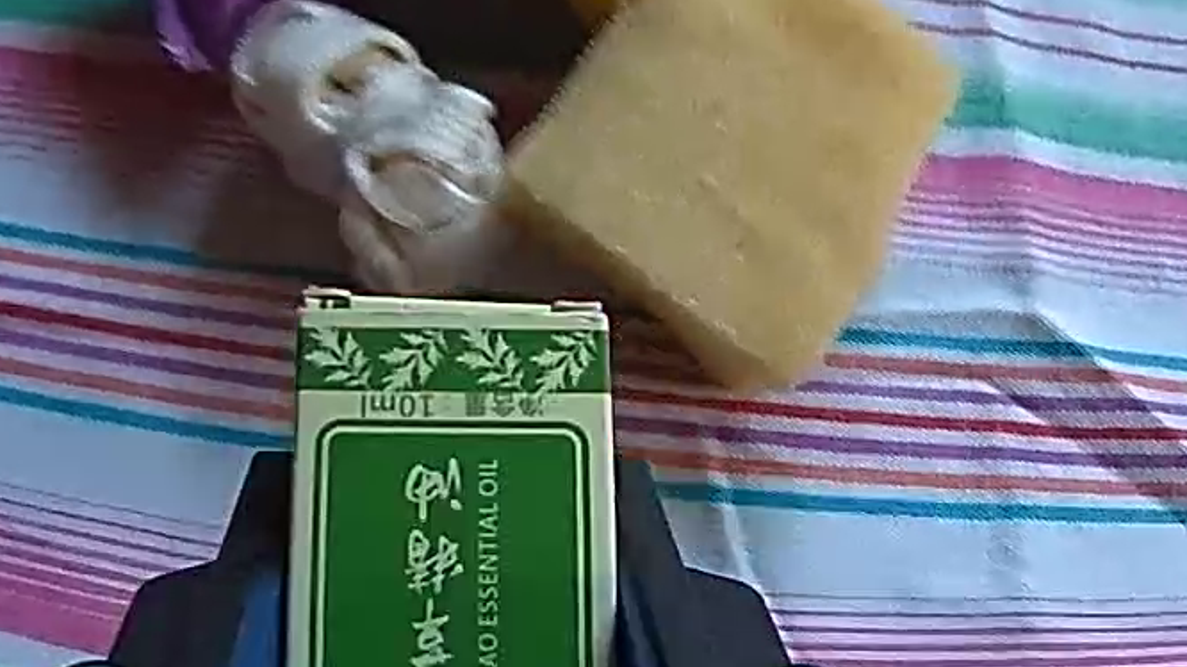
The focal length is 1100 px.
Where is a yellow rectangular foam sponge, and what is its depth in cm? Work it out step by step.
Pixel: (742, 127)
Edge pixels: (602, 31), (885, 259)
Span in pixels = √((885 − 602)² + (259 − 31)²) = 363 px
True span ≈ 5.6 cm
Distance from the camera = focal length × true span ÷ span in pixels = 1100 × 5.6 ÷ 363 = 17.0 cm
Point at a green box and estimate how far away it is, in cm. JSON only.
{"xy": [446, 666], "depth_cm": 9.3}
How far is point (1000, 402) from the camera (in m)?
0.173
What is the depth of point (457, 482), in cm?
10.0
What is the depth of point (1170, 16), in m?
0.210
